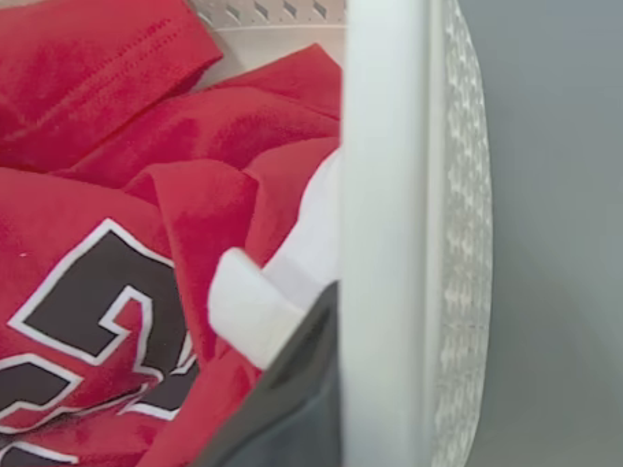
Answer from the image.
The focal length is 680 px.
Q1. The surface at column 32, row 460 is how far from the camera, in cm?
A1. Roughly 21.1 centimetres.

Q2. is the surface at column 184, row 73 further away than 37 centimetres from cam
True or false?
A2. False.

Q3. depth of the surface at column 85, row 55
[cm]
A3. Roughly 23.5 centimetres.

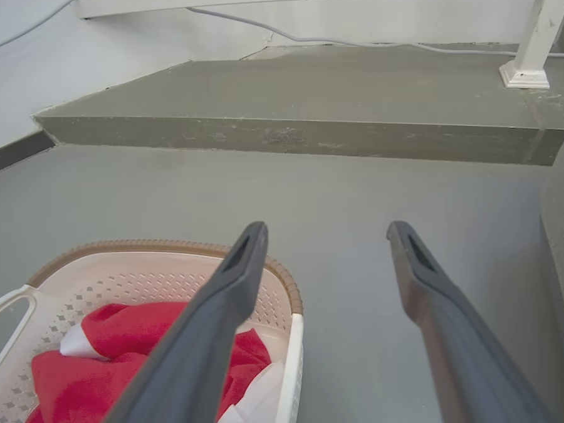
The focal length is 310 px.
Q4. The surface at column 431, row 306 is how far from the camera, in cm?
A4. Roughly 7.2 centimetres.

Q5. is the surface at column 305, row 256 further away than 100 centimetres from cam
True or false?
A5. False.

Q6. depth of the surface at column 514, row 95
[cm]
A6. Roughly 48.9 centimetres.

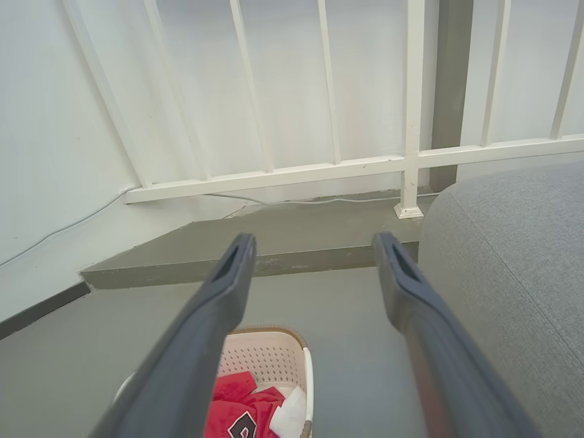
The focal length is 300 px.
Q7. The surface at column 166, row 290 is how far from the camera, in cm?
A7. Roughly 90.8 centimetres.

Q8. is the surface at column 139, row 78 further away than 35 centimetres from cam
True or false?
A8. True.

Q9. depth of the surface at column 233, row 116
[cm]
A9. Roughly 105.3 centimetres.

